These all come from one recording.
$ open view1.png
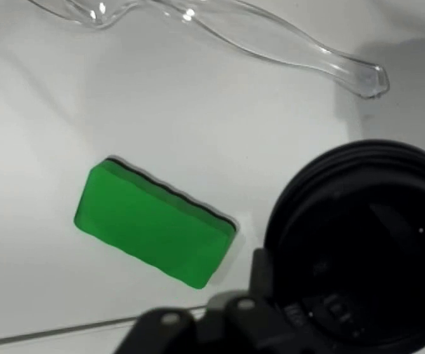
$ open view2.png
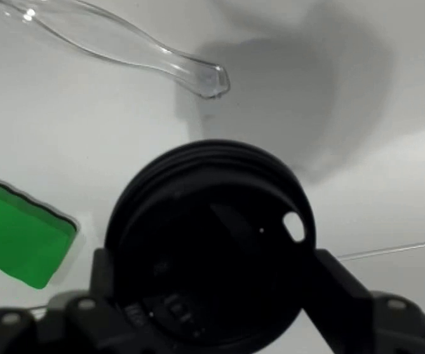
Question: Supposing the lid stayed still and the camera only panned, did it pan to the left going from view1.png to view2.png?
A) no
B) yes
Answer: A) no

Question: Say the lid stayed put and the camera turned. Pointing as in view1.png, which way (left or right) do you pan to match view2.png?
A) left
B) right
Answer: B) right

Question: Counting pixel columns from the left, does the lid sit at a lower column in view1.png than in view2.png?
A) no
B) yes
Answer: A) no

